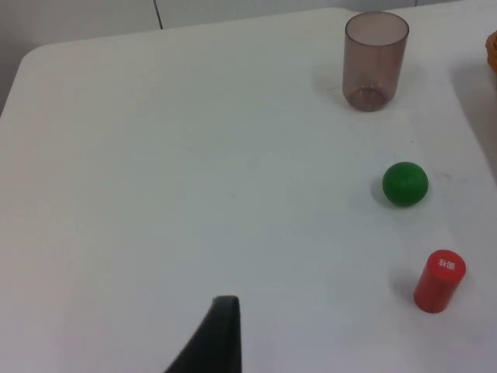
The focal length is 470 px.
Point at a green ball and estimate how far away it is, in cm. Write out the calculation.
Position in the image: (404, 180)
Endpoints: (389, 199), (421, 168)
Apparent size = √((421 − 389)² + (199 − 168)²) = 45 px
Real size ≈ 4.4 cm
Distance from the camera = focal length × real size ÷ apparent size = 470 × 4.4 ÷ 45 = 46.0 cm
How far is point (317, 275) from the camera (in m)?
0.448
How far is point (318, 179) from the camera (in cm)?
52.4
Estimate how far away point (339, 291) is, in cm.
43.6
